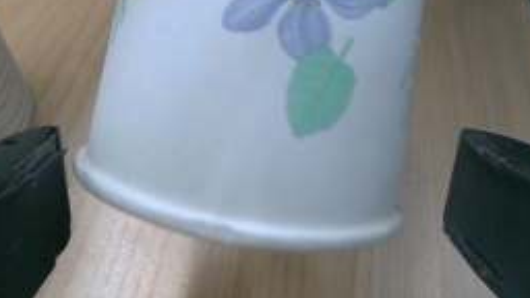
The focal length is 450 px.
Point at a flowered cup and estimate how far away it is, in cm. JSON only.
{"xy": [243, 150], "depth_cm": 7.6}
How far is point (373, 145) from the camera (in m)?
0.081
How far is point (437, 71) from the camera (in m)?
0.211
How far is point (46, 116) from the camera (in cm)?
19.8
